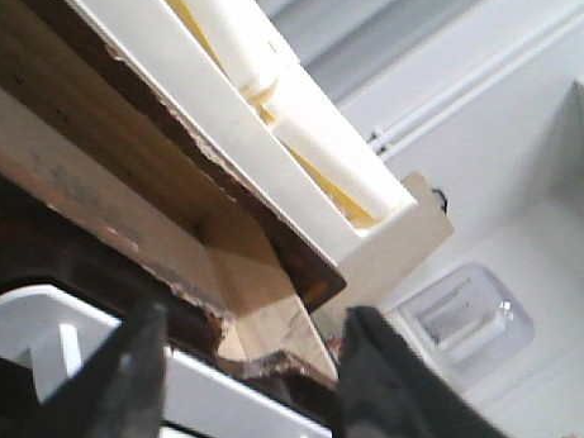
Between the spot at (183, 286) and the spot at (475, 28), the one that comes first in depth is the spot at (183, 286).
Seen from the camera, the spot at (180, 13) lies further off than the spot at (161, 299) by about 2.6 inches.
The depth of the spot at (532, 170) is 64.0 inches.
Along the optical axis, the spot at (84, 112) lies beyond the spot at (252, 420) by 5.2 inches.
